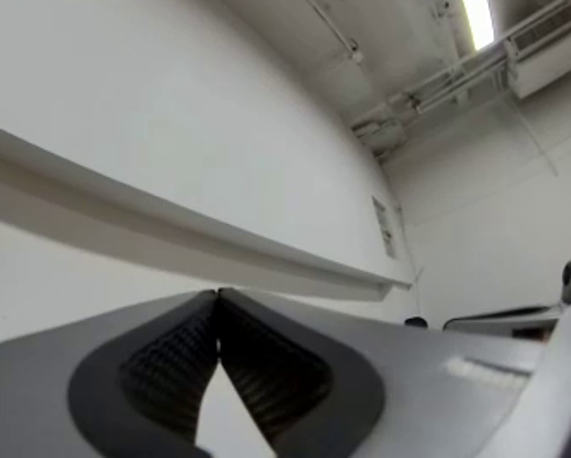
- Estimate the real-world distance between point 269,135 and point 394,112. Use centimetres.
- Somewhere around 197.6 centimetres.
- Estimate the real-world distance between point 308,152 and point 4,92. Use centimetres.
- Somewhere around 146.6 centimetres.
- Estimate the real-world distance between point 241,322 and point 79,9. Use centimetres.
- Somewhere around 104.3 centimetres.
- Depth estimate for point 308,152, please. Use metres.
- It's about 1.539 metres away.
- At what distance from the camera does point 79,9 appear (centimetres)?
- About 46.9 centimetres from the camera.
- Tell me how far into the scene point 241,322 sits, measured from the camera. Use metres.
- Approximately 0.105 metres.
